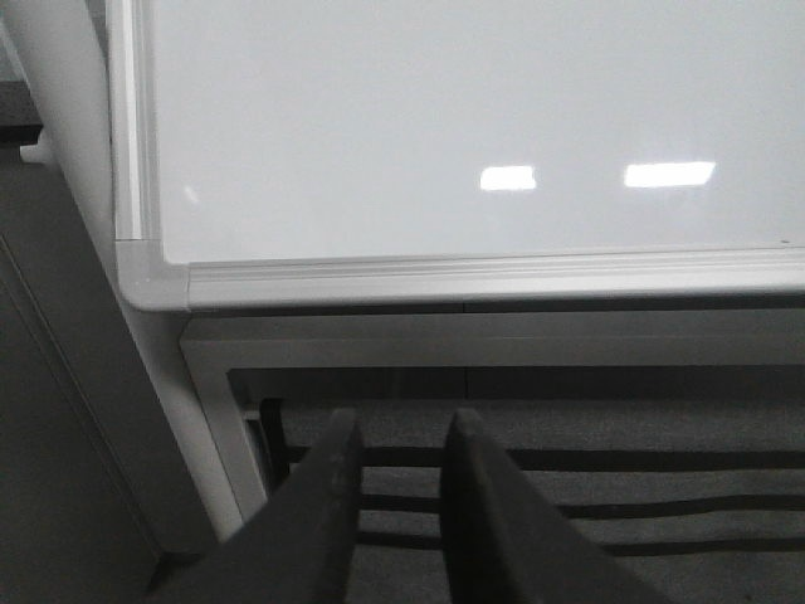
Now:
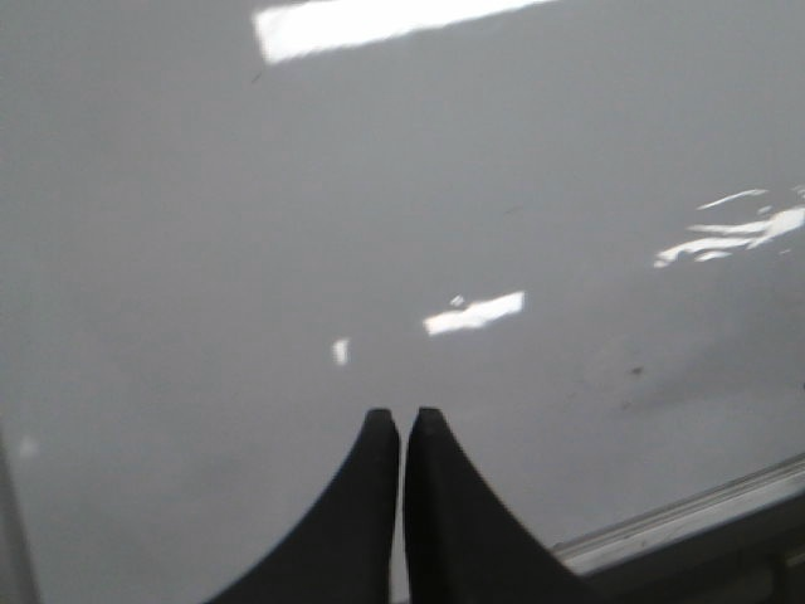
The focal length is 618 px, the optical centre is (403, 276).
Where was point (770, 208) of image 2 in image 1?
out of view
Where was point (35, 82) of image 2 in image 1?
out of view
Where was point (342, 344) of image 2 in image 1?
out of view
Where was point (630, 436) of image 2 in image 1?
out of view
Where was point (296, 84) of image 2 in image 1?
out of view
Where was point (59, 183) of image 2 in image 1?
out of view
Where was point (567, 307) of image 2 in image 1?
out of view
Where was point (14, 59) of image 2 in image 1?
out of view
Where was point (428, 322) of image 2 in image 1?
out of view
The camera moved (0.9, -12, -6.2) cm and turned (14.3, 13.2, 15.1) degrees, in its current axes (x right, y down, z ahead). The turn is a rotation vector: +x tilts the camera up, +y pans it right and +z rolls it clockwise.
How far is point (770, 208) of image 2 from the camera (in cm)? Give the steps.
Same point in image 1: out of view, so can't triangulate
Estimated depth: about 37.4 cm
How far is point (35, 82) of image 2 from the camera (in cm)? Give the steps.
Same point in image 1: out of view, so can't triangulate
Estimated depth: about 34.0 cm
